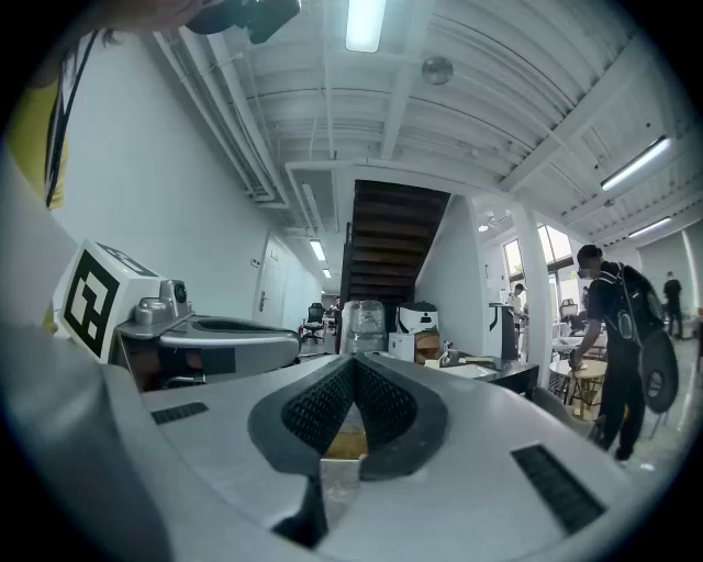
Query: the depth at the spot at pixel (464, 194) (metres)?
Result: It's 1.781 m away.
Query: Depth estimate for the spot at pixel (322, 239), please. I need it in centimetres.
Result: Roughly 363.8 cm.
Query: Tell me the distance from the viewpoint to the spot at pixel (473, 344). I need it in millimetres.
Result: I'd estimate 1520 mm.
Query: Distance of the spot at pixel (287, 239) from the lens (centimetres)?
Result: Close to 323.5 cm.
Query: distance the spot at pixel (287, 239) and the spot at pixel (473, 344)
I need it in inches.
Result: approx 139.2 in
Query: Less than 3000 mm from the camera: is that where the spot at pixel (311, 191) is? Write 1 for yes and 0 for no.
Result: 1
